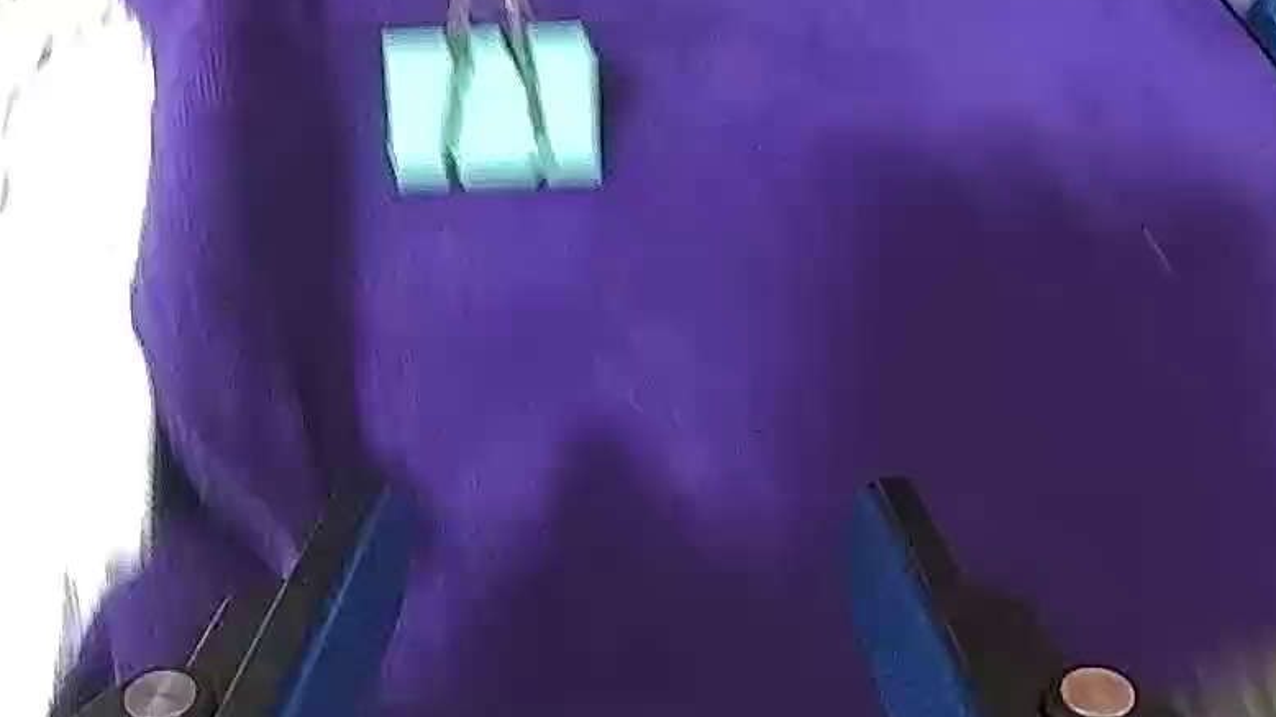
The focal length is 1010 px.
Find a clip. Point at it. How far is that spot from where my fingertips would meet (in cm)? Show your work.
Where the fingertips would meet: pixel (624, 504), depth ≈ 13.1 cm
Clip: pixel (483, 105), depth ≈ 19.8 cm
Forward = object depth - fingertip depth = 19.8 - 13.1 = 6.7 cm
Right of the fingertips ≈ -2.8 cm
Down from the fingertips ≈ -6.2 cm
Total distance = sqrt(forward^2 + right^2 + down^2) = sqrt(6.7^2 + (-2.8)^2 + (-6.2)^2) = 9.5 cm
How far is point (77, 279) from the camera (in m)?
0.19
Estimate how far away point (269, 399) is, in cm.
15.4
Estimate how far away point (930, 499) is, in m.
0.17
